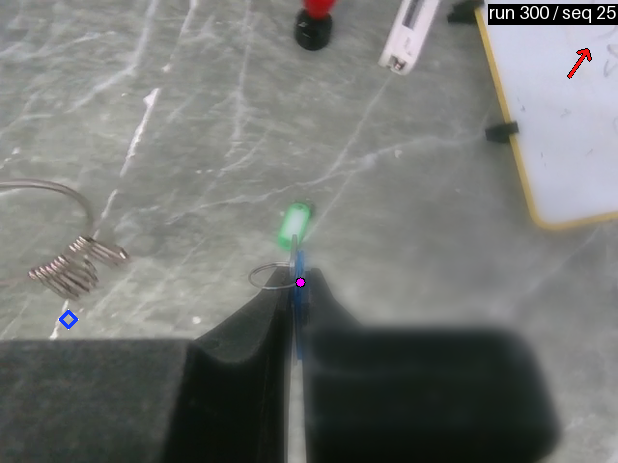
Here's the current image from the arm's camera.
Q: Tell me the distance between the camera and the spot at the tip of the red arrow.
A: It's about 0.371m away.
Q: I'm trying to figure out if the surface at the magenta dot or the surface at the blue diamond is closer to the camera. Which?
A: The surface at the magenta dot is nearer.
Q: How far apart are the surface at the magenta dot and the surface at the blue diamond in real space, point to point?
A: I get 0.320m.
